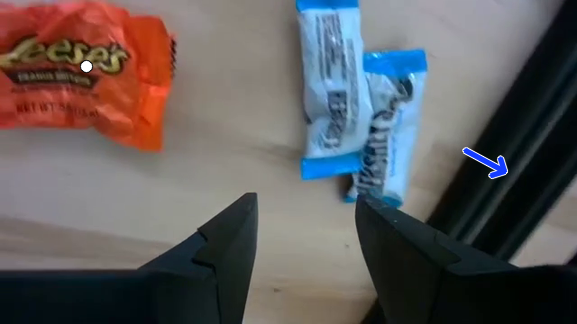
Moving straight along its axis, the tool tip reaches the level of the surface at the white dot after 0.016 m.
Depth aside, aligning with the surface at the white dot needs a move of 0.084 m left and 0.050 m up.
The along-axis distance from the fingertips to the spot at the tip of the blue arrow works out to 0.066 m.
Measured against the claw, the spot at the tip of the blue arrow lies right.
